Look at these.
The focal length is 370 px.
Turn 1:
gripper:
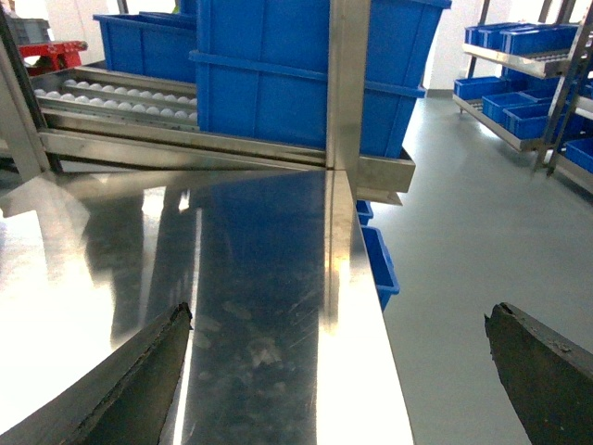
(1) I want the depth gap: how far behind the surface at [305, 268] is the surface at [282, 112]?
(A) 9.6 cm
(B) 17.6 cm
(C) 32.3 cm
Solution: C
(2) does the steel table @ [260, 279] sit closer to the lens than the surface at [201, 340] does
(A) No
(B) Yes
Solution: A
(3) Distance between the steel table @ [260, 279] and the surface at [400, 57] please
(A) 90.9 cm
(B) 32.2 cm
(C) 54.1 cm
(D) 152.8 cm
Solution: C
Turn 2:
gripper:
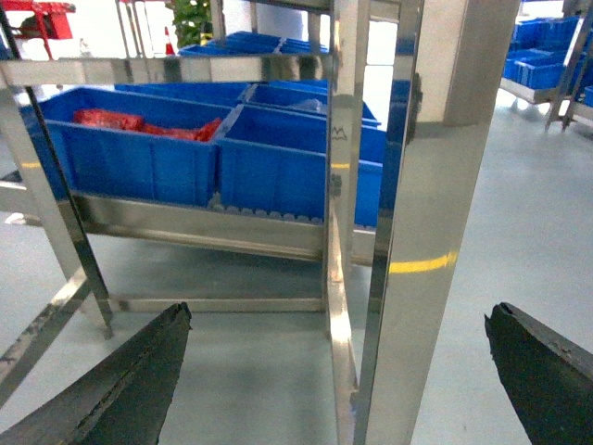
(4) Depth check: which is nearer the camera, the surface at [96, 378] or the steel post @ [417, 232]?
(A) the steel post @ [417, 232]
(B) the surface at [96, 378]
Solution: B
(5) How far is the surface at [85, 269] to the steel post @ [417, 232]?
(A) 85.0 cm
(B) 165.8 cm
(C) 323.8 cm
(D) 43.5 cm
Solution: A
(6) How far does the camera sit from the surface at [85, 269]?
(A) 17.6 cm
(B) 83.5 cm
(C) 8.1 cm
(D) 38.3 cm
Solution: B
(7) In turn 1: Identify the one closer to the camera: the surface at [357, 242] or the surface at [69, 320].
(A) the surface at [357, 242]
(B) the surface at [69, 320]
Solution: B
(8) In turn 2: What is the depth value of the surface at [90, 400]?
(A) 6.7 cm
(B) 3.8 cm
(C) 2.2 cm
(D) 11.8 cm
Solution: A
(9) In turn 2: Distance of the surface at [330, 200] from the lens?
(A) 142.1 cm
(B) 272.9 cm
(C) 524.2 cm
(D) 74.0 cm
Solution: D
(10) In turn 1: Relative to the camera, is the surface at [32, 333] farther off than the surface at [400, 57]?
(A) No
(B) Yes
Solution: A
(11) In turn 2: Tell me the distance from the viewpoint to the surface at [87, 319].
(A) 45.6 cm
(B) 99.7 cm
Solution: B
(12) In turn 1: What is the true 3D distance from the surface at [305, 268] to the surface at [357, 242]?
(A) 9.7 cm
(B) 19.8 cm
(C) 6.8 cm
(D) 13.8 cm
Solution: A
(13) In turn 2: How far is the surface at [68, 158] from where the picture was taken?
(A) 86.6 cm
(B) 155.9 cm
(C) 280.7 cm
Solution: A
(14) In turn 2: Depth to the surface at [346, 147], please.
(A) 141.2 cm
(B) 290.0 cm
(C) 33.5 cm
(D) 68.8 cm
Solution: D
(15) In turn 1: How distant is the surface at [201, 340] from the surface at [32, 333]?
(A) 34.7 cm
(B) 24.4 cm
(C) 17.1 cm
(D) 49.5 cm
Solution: C
